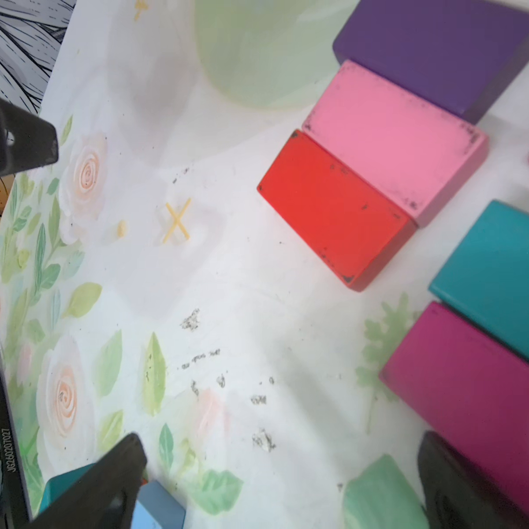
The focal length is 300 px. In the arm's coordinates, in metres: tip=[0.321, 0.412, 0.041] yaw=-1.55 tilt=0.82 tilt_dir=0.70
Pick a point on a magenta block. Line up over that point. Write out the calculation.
Magenta block: pixel (528, 421)
Going straight down, the gripper lands at: (321, 421)
Offset right in the picture ≈ 0.064 m
Offset up in the picture ≈ 0.014 m
Picture right, in the arm's axes = (cos(yaw), sin(yaw)) = (cos(-1.55), sin(-1.55)) = (0.021, -1.000)
Picture up, in the arm's axes = (-sin(yaw), cos(yaw)) = (1.000, 0.021)
Move = offset right × picture right + offset up × picture up = 0.064 × (0.021, -1.000) + 0.014 × (1.000, 0.021) = (0.015, -0.064) m
Goal = tip + move = (0.321, 0.412) + (0.015, -0.064) = (0.336, 0.348) m
Length of the move = √(0.015² + (-0.064)²) = 0.066 m
Lined up already (within 0.02 m)? 0.066 ≥ 0.02, so no
